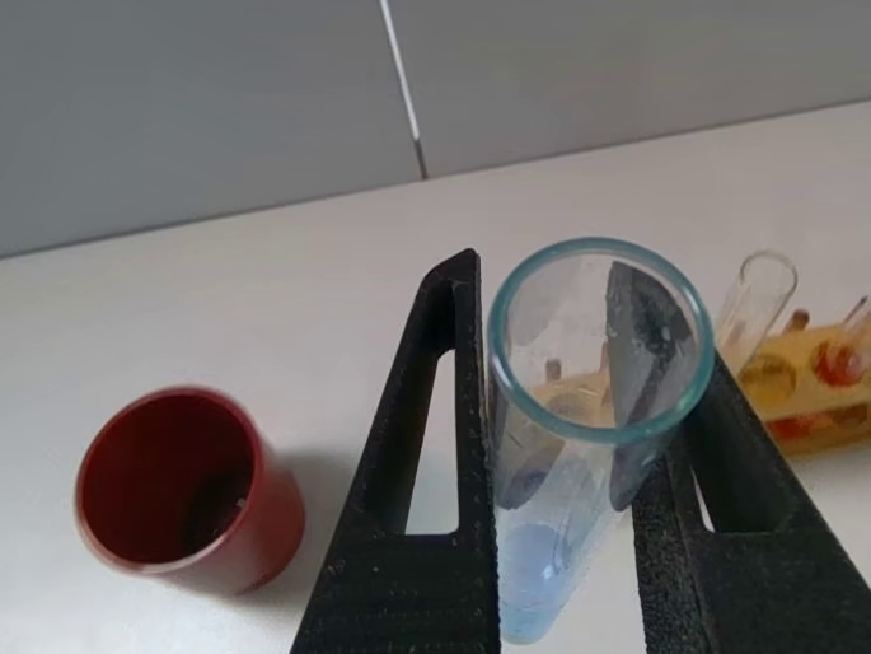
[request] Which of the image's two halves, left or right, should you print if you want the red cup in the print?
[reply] left
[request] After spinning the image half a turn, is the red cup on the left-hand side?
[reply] no
